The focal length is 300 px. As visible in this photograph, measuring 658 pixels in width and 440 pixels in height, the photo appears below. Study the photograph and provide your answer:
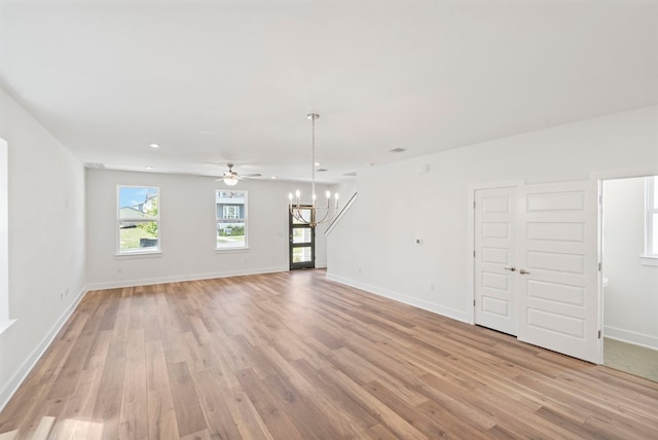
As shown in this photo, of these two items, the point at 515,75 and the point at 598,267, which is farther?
the point at 598,267

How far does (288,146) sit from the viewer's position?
15.0 feet

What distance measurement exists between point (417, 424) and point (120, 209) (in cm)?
747

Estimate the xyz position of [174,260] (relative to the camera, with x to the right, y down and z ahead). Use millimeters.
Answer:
(-3917, 1028, 7473)

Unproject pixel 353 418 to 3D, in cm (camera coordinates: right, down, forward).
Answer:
(19, 156, 232)

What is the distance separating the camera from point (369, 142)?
14.2ft

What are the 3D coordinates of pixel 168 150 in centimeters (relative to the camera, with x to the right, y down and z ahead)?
(-261, -113, 479)

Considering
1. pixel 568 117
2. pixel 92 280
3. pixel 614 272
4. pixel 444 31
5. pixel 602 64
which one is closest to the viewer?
pixel 444 31

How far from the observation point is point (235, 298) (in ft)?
19.4

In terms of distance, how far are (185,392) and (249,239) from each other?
19.6 ft

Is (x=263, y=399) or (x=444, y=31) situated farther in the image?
(x=263, y=399)

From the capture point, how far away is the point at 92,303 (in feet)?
18.2

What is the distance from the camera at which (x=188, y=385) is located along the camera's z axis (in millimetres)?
2807

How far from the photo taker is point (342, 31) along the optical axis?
1769 mm

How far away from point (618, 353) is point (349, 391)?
3.39 meters

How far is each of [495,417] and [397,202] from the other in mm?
3934

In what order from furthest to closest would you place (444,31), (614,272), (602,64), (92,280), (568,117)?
1. (92,280)
2. (614,272)
3. (568,117)
4. (602,64)
5. (444,31)

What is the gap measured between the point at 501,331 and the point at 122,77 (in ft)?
16.9

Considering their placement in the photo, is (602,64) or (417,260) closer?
(602,64)

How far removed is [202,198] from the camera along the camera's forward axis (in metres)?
7.80

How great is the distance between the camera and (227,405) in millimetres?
2498

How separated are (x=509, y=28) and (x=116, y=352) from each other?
4838 mm

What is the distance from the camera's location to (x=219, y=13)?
1.61 metres
